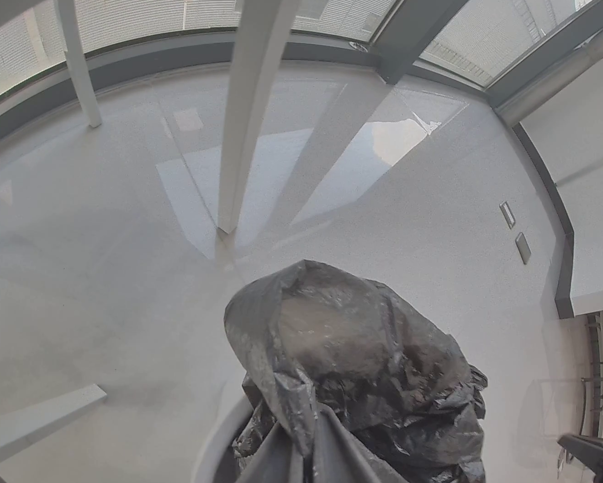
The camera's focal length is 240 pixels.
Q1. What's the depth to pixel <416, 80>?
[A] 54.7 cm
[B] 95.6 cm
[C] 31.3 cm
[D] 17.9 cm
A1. B

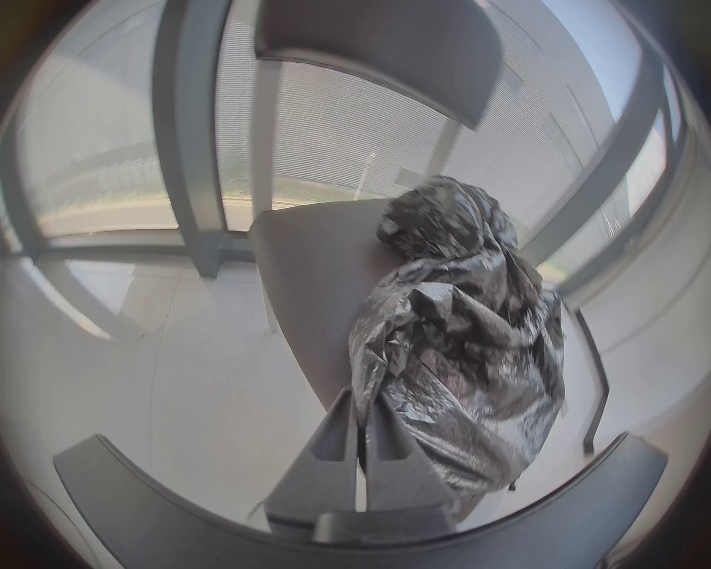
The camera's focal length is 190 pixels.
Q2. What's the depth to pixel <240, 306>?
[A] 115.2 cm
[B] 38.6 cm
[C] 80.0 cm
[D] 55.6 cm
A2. D

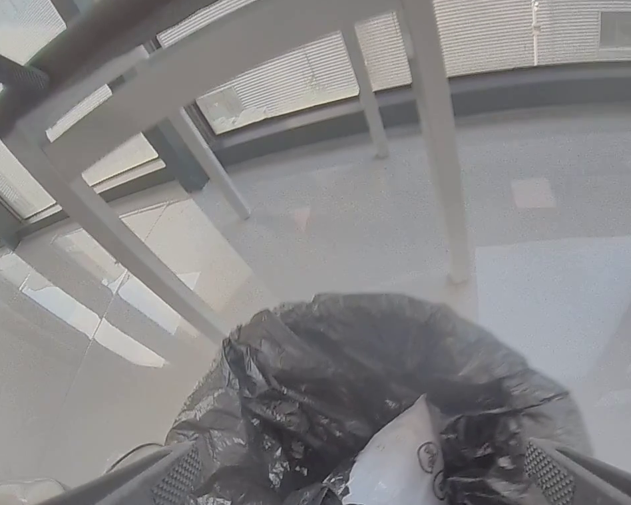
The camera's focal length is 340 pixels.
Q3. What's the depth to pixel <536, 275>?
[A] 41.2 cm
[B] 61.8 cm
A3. A

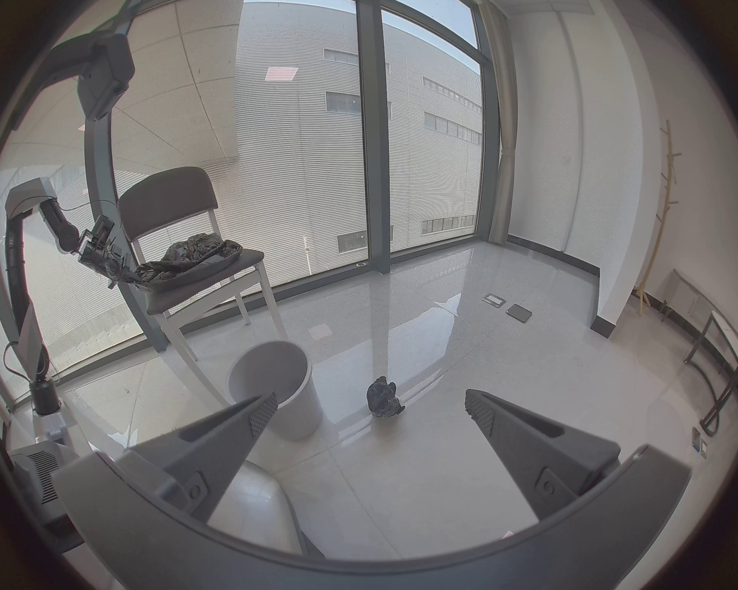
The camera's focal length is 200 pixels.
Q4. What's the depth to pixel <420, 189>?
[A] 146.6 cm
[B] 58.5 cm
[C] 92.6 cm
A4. A

